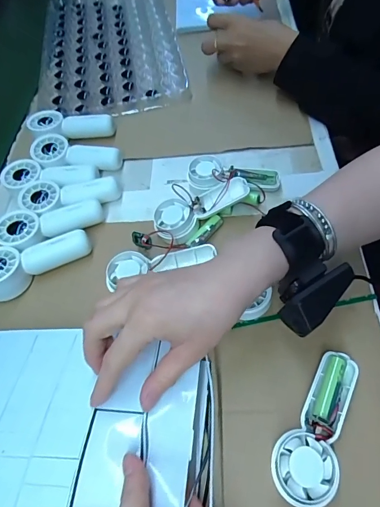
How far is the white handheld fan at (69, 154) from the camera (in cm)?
46.8
